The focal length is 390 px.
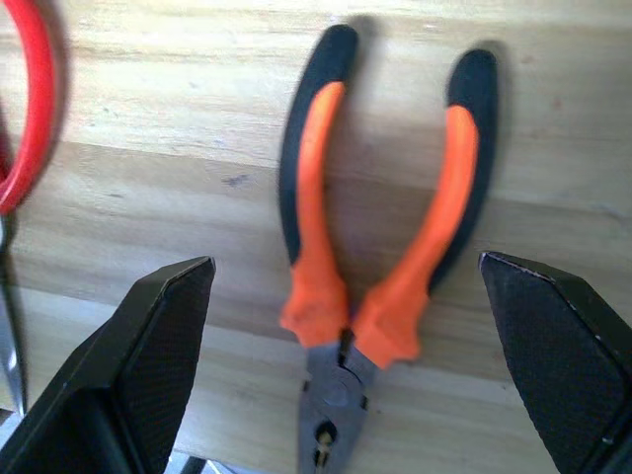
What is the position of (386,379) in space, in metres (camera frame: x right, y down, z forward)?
(0.028, 0.051, 0.136)

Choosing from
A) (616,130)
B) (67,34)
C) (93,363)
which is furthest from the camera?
(67,34)

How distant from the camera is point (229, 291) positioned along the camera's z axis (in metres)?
0.14

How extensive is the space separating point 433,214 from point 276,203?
50 millimetres

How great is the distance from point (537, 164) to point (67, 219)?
0.531ft

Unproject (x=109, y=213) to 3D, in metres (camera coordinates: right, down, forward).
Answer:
(-0.073, -0.009, 0.141)

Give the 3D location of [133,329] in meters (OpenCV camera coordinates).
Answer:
(-0.029, 0.015, 0.064)

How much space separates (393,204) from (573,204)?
0.05 meters

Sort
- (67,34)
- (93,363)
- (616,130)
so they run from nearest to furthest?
(93,363), (616,130), (67,34)

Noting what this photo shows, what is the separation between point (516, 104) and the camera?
0.11m

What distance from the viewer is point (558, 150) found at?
10.9 centimetres

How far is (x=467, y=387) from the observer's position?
132 mm

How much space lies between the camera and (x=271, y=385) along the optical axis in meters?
0.15

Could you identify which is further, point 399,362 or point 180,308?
point 399,362

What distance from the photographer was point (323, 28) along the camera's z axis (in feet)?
0.37

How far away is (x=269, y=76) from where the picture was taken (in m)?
0.12

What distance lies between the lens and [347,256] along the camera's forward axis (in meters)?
0.13

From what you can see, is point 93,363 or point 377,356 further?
point 377,356

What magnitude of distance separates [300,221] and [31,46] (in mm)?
104

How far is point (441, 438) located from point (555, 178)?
9.8cm

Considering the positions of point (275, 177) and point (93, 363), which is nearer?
point (93, 363)

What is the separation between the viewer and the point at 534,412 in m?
0.08
